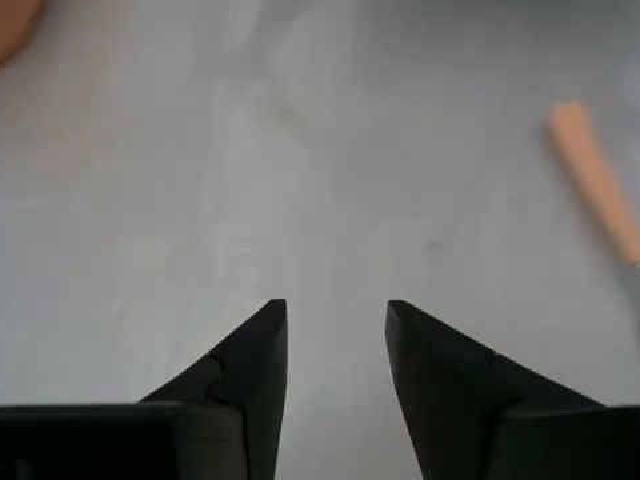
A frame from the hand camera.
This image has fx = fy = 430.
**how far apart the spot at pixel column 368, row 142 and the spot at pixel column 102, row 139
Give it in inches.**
approx 7.6 inches

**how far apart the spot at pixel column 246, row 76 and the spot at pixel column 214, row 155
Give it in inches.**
approx 2.9 inches

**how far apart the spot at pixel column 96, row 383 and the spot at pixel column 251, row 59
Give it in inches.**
approx 10.1 inches

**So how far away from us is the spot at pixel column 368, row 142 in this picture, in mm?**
About 300 millimeters from the camera.

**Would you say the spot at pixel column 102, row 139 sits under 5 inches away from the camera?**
No

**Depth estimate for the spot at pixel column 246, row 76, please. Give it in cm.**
33.0 centimeters, roughly.

